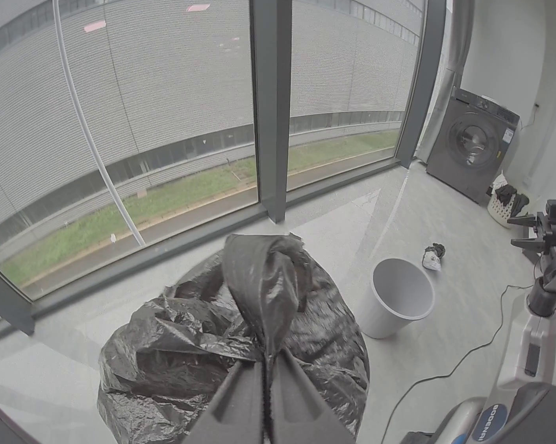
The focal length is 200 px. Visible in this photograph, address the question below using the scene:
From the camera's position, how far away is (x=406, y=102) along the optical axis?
1.34 metres

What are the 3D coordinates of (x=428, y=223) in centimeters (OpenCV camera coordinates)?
(99.8, -0.6, 119.4)

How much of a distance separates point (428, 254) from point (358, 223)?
41.6cm

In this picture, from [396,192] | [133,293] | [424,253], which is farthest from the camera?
[396,192]

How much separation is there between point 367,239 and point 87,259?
1.37 m

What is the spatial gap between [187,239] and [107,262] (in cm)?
38.9

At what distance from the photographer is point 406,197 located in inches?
55.17

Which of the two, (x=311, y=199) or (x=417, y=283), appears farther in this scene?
(x=311, y=199)

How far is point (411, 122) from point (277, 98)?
1398 millimetres

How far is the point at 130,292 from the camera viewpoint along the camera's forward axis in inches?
27.23

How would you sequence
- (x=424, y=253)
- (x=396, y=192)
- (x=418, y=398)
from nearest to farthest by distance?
(x=418, y=398), (x=424, y=253), (x=396, y=192)

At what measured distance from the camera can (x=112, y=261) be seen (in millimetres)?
734

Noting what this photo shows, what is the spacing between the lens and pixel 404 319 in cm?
49.5

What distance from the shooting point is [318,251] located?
0.99 m

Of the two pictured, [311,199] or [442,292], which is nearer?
[442,292]

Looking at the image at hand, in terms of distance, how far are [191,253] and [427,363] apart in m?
1.09

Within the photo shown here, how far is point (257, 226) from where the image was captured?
109.7 cm

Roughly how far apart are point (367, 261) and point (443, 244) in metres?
0.60

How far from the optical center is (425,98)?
4.116 feet

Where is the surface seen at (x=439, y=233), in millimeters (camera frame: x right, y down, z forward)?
(1038, 57, 1126)

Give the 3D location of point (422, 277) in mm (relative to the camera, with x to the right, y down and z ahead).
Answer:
(496, 181, 602)

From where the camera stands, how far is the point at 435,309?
2.471ft

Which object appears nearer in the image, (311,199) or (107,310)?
(107,310)
